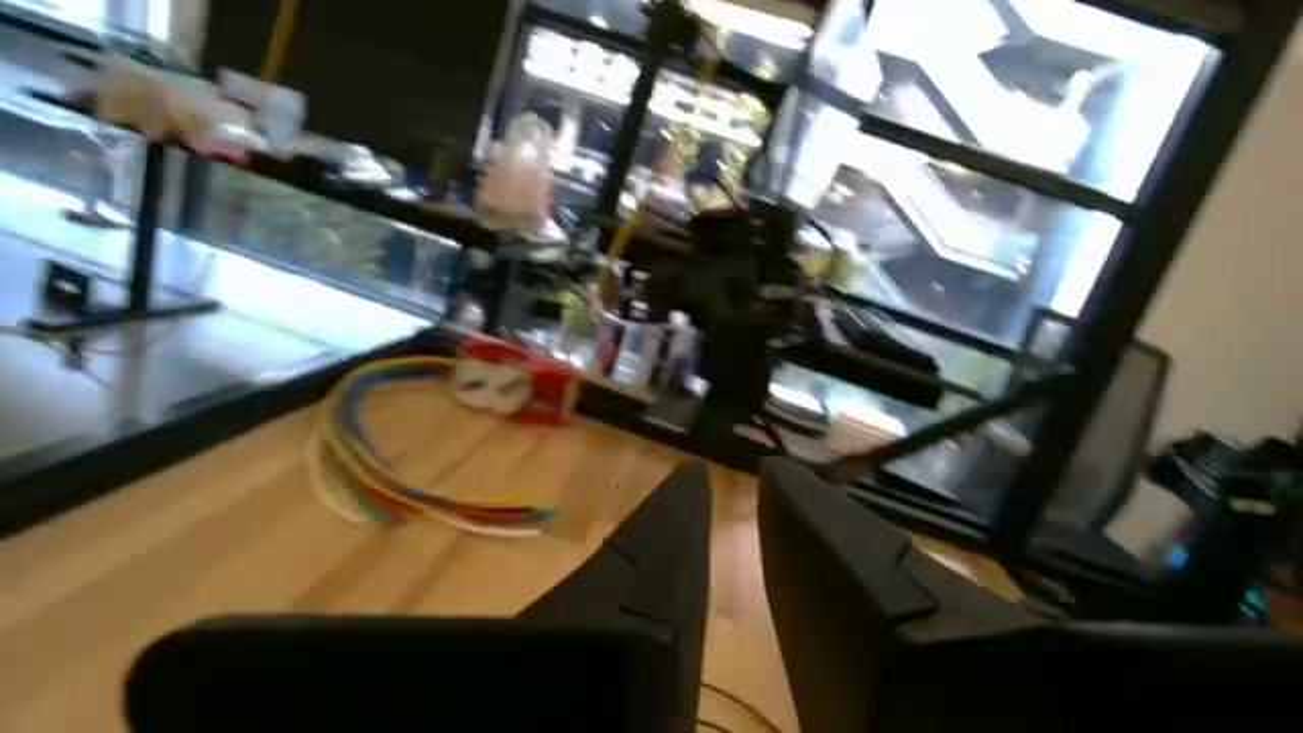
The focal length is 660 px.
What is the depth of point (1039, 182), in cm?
318.1
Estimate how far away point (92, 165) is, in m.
3.537
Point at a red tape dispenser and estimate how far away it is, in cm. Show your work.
Position in the image: (510, 379)
Edge pixels: (457, 364), (576, 402)
Size in the image = √((576 - 457)² + (402 - 364)²) = 125 px
Physical size ≈ 13.2 cm
Distance from the camera = focal length · physical size / size in the image = 660 · 13.2 / 125 = 69.7 cm
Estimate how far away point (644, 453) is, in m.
0.734
